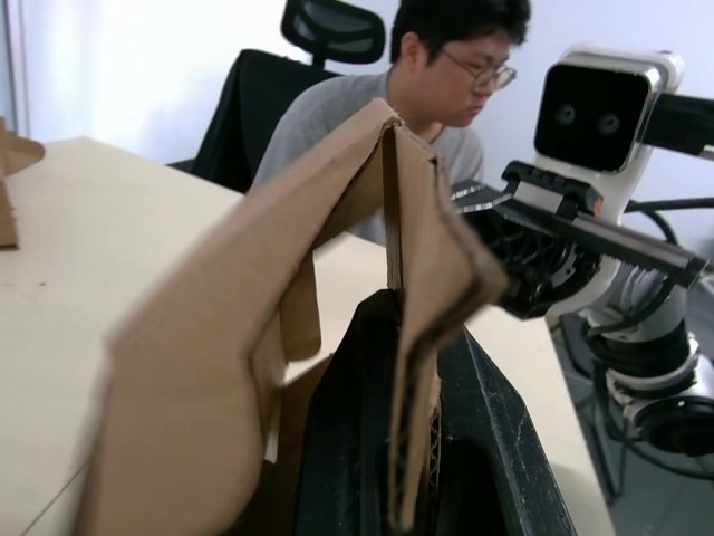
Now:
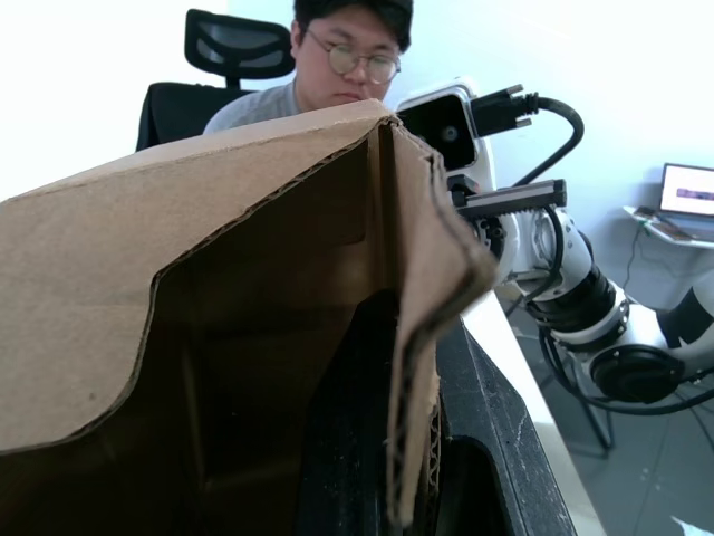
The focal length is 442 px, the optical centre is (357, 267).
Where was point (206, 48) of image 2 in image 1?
[301, 24]
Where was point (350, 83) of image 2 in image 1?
[437, 82]
